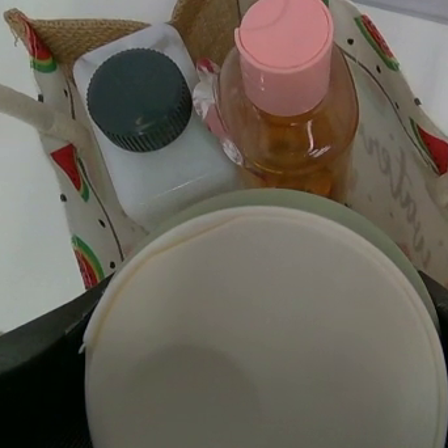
Q: Quick check: width of the black cap @ [138, 92]? (Unit: cm)
A: 3.4 cm
Q: how far is it the black cap @ [138, 92] to the pink cap @ [284, 34]
(Unit: cm)
A: 5.7 cm
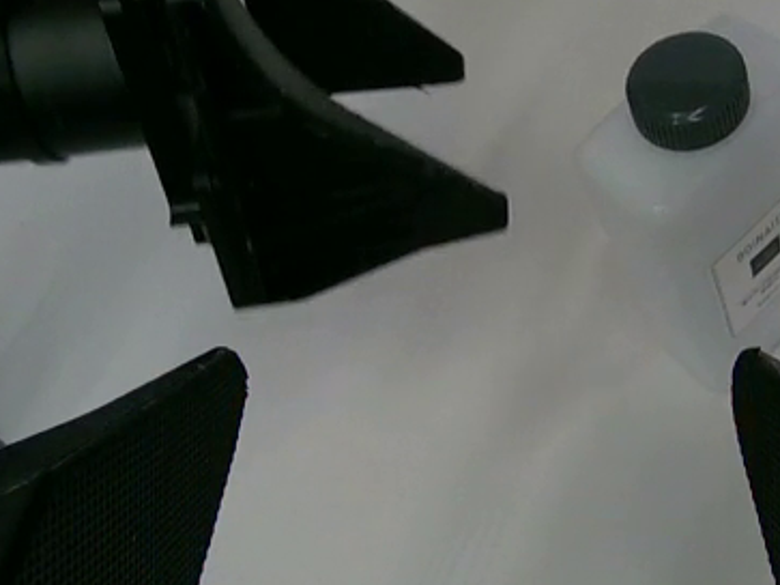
Q: how far is it the white bottle @ [703, 168] to the black cap @ [688, 82]
(Unit: cm)
A: 2.6 cm
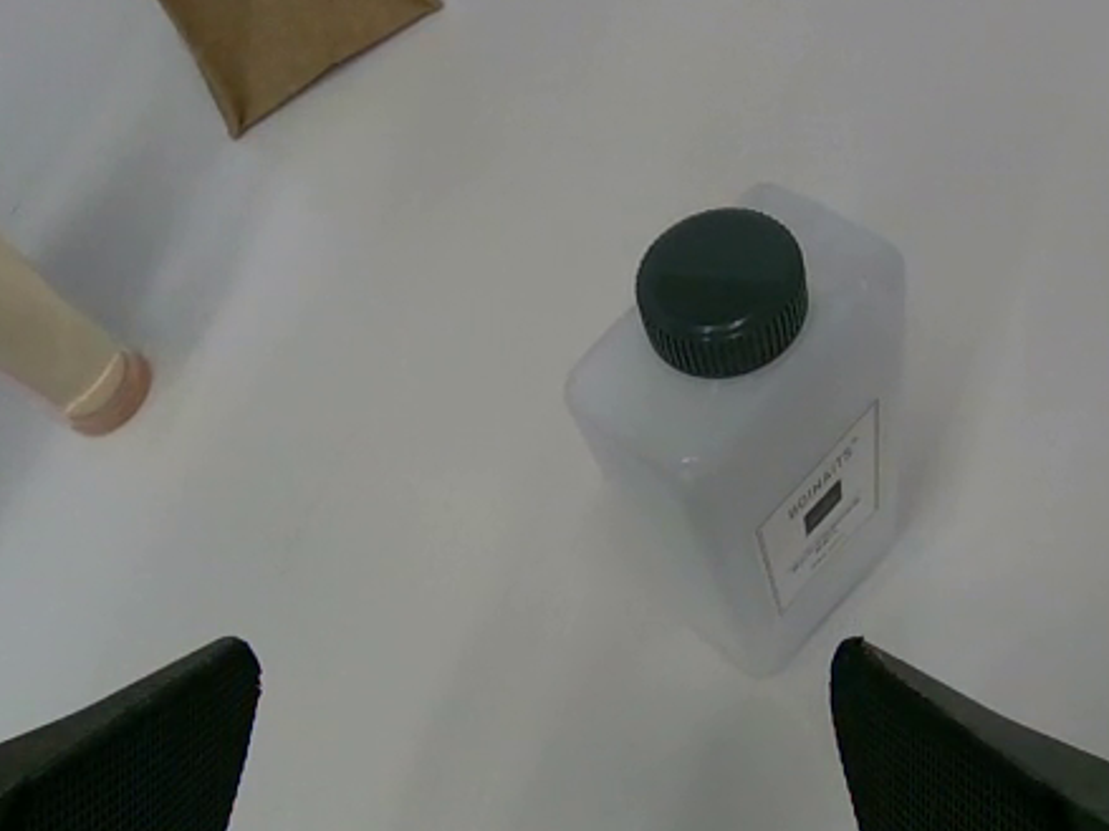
Q: how far is it the white bottle @ [733, 405] to the black cap @ [723, 296]
(Unit: cm)
A: 2.3 cm
